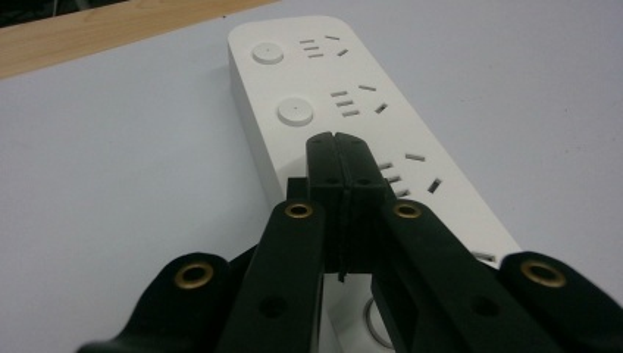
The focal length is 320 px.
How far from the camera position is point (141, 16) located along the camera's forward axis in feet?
0.86

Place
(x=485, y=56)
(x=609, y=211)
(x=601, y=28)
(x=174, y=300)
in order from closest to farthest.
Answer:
(x=174, y=300), (x=609, y=211), (x=485, y=56), (x=601, y=28)

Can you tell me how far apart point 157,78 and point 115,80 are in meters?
0.02

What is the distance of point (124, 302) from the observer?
11.5 cm

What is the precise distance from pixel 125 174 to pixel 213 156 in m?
0.04

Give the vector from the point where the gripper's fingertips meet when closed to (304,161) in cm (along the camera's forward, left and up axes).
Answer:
(0.1, 1.2, 0.7)

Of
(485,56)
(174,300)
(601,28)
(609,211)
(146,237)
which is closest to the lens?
(174,300)

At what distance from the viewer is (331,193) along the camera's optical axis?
0.08 m

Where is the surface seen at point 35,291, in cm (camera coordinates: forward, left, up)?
(11.5, 10.0, -4.2)

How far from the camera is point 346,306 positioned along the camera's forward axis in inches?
3.31

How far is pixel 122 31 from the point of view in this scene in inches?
9.69

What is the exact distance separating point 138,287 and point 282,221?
0.267ft

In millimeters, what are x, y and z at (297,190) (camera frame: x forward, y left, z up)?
(90, 4, -4)

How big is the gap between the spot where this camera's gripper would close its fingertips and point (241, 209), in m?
0.05

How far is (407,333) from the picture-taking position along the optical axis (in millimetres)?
64

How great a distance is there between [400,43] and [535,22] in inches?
5.28

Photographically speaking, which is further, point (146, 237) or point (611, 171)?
point (611, 171)

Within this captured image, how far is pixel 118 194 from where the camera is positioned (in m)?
0.14

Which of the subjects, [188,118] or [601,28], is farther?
[601,28]

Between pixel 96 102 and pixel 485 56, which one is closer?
pixel 96 102

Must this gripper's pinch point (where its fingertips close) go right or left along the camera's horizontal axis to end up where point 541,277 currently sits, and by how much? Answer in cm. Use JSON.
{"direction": "right", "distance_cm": 3.4}

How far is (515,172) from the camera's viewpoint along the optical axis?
0.550 ft

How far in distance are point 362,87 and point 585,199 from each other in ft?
0.42

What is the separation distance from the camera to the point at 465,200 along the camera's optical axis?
11.3cm

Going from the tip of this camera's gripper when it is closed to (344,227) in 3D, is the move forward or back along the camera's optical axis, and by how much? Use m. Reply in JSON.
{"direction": "back", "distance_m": 0.029}

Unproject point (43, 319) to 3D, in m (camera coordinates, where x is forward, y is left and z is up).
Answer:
(0.110, 0.093, -0.050)

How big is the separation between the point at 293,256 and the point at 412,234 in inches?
1.03
